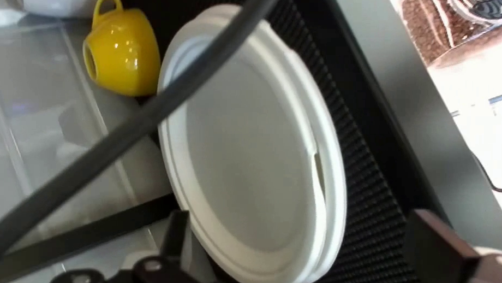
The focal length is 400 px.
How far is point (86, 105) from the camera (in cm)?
50.2
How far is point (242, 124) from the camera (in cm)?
32.0
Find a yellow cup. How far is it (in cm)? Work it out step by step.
Pixel: (121, 49)
Edges: (112, 90), (138, 9)
Apparent size = √((138 − 112)² + (90 − 9)²) = 85 px
True size ≈ 9.1 cm
Distance = focal length × true size ÷ apparent size = 400 × 9.1 ÷ 85 = 42.8 cm
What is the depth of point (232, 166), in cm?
35.3
